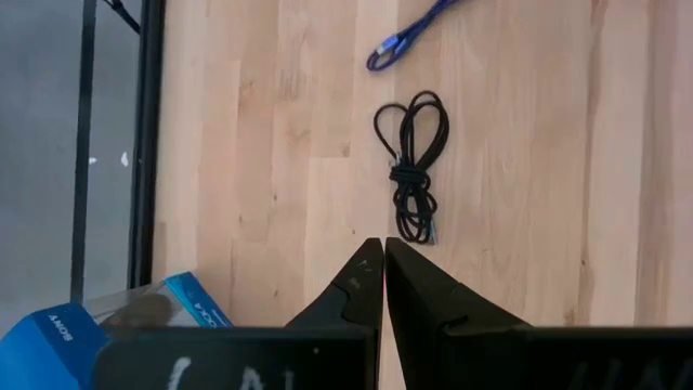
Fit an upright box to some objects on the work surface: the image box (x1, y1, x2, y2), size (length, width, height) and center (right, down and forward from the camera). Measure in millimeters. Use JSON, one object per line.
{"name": "black bundled cable", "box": [374, 91, 449, 244], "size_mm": [153, 74, 25], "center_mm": [74, -28, 356]}

